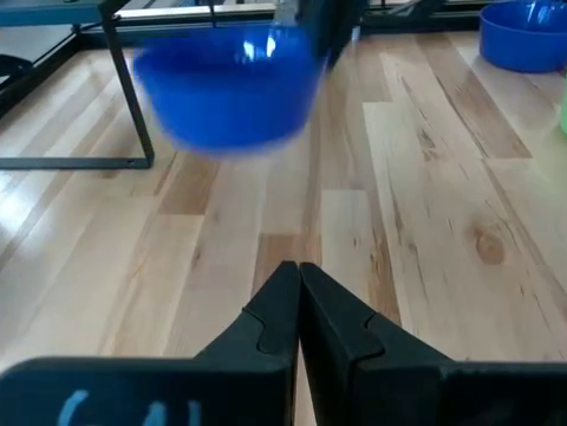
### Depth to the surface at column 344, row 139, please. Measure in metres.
Estimated at 0.348 m.

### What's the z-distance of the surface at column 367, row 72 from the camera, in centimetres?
44.7 cm from the camera.

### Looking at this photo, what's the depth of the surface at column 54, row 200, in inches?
About 11.9 in.

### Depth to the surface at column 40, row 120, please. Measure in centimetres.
Roughly 40.0 cm from the viewpoint.

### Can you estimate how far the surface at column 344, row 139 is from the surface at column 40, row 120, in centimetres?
32.1 cm or so.

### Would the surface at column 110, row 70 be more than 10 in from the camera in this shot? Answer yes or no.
Yes

